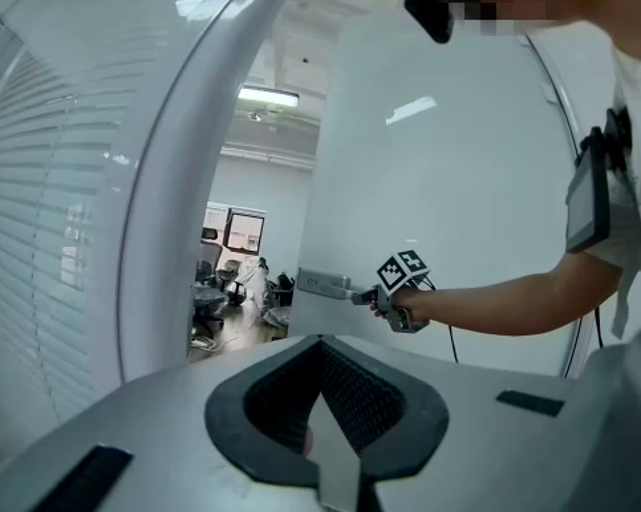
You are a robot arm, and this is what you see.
(1) How far away from the viewer does the surface at x=305, y=139 sit, in m?
Solution: It's about 3.40 m away.
(2) Where along the depth axis is the surface at x=175, y=235, counting from the camera, in m?
Solution: Depth: 0.15 m.
(3) Range to the surface at x=274, y=143, in m?
Solution: The surface at x=274, y=143 sits about 3.30 m away.
(4) Give me the difference in range between the surface at x=218, y=224 and the surface at x=182, y=208, the first being farther. Answer in m.
Solution: The surface at x=218, y=224 is farther by 3.55 m.
(5) Please tell me the depth of the surface at x=254, y=166 as seen from the camera. Answer in m.
Solution: About 3.67 m from the camera.
